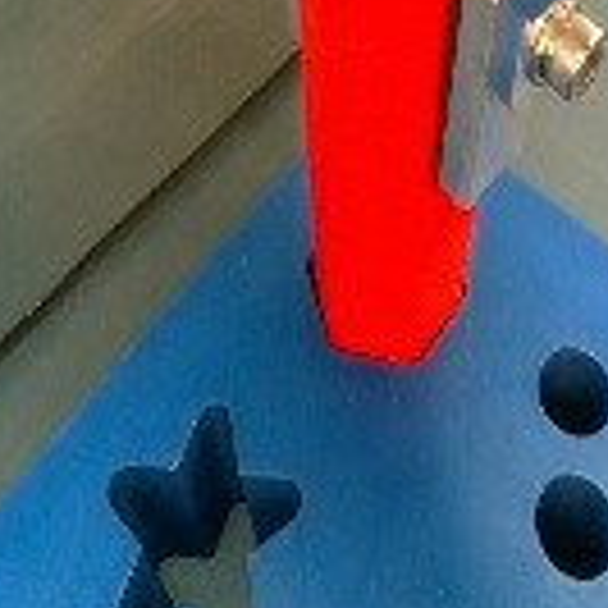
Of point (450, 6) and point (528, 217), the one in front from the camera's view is point (450, 6).
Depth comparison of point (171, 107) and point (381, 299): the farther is point (171, 107).
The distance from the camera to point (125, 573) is 17 centimetres.
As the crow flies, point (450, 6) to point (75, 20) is 17 centimetres.
